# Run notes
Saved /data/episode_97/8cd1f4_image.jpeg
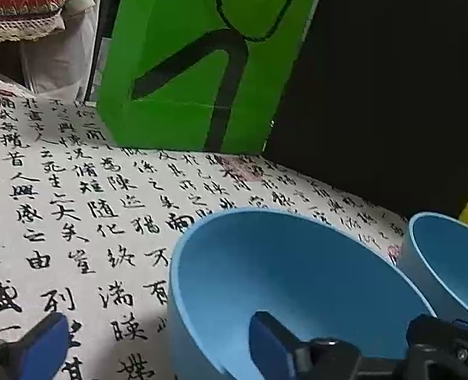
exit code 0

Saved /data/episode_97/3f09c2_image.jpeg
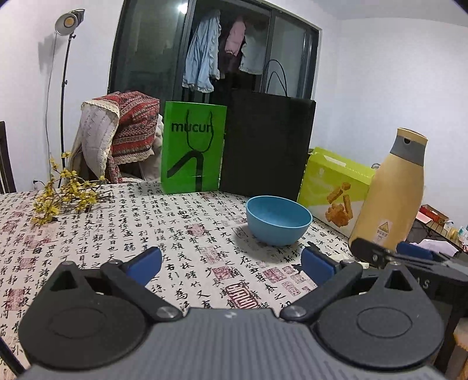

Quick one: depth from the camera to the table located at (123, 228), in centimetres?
Depth: 44.8 centimetres.
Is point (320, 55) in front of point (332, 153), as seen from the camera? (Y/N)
N
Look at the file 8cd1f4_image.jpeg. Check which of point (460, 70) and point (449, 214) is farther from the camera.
Point (449, 214) sits farther back.
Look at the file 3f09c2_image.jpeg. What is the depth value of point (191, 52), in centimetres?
230.8 centimetres.
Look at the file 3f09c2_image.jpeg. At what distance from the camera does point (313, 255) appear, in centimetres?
The depth is 12.4 centimetres.
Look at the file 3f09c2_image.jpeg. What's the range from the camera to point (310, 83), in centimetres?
Point (310, 83) sits about 251.2 centimetres away.
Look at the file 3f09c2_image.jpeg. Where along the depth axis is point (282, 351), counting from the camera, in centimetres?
Looks like 4.3 centimetres.
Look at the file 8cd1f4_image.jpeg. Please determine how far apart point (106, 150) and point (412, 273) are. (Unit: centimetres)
They're about 29.1 centimetres apart.
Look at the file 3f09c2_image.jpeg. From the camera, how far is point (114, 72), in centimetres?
Close to 151.9 centimetres.
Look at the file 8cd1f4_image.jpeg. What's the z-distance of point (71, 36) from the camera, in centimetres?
It's 94.2 centimetres away.
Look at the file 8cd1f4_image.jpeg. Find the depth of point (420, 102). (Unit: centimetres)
47.1 centimetres or so.
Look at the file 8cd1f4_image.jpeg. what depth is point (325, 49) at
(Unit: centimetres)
I'd say 46.6 centimetres.
